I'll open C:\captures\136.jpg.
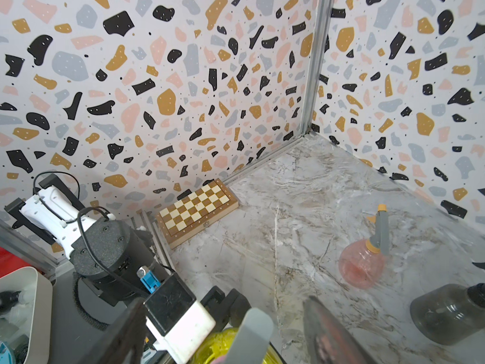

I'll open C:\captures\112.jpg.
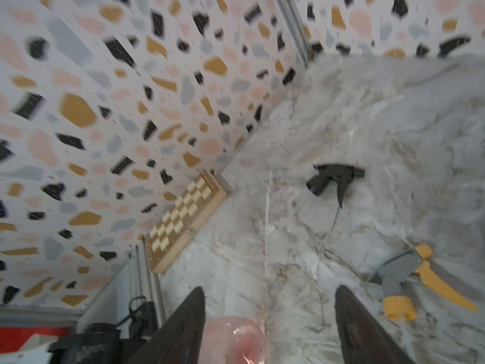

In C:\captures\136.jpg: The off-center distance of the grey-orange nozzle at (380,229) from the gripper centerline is 29.5 cm to the right.
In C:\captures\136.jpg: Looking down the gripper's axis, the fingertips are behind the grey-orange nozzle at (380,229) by 28.2 cm.
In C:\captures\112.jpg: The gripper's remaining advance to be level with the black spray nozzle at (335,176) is 25.6 cm.
